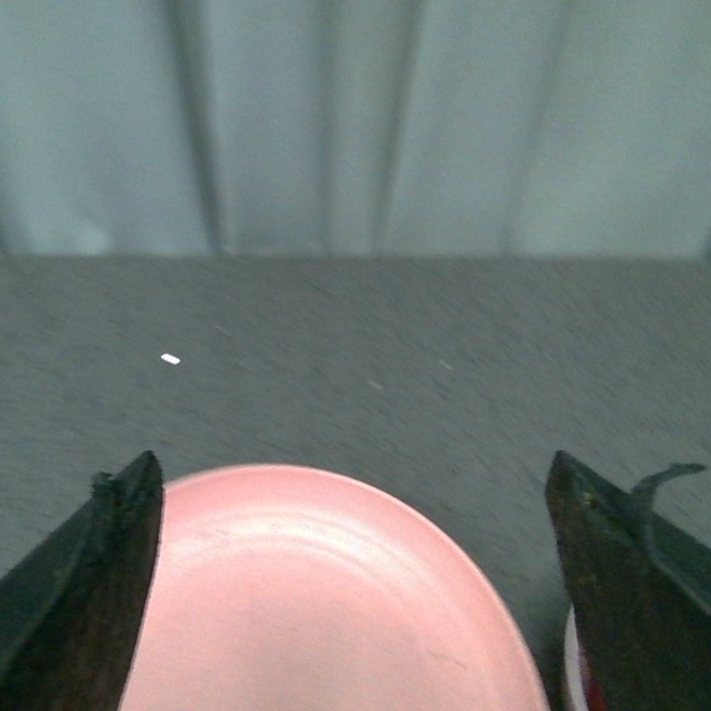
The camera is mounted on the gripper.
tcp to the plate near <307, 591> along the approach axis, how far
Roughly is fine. 11 centimetres
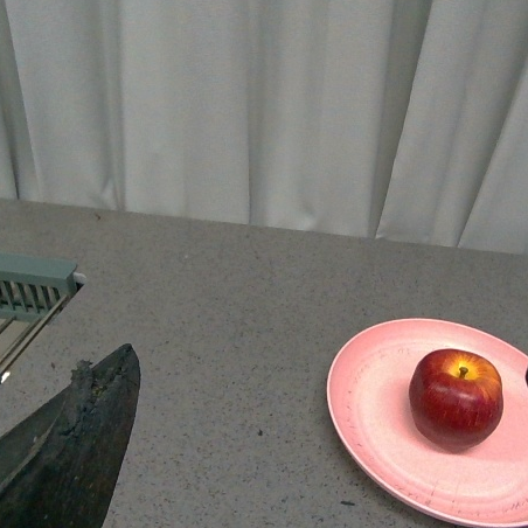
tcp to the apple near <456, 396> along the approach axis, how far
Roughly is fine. 19 centimetres
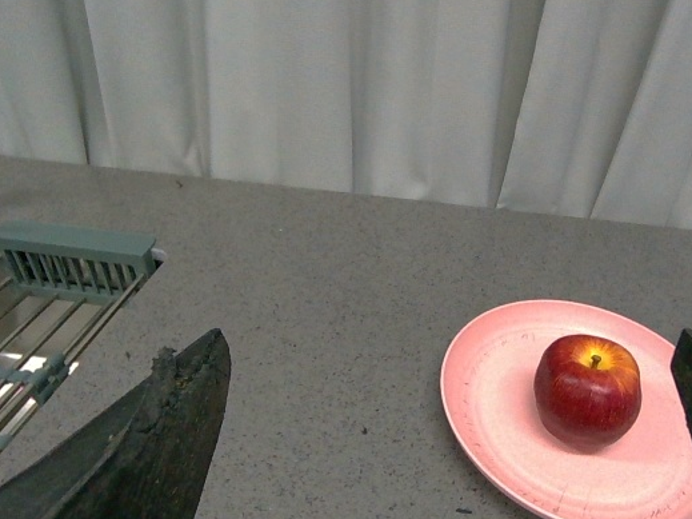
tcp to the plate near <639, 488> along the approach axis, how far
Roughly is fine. 16 centimetres
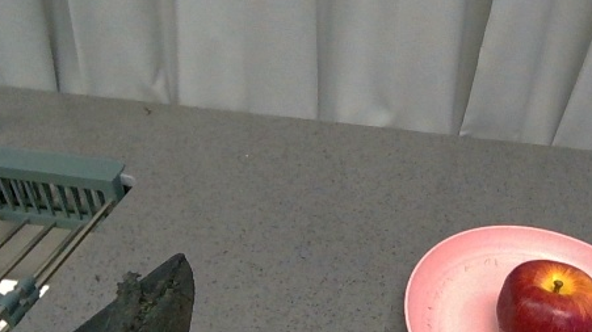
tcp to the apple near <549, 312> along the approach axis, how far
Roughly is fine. 19 centimetres
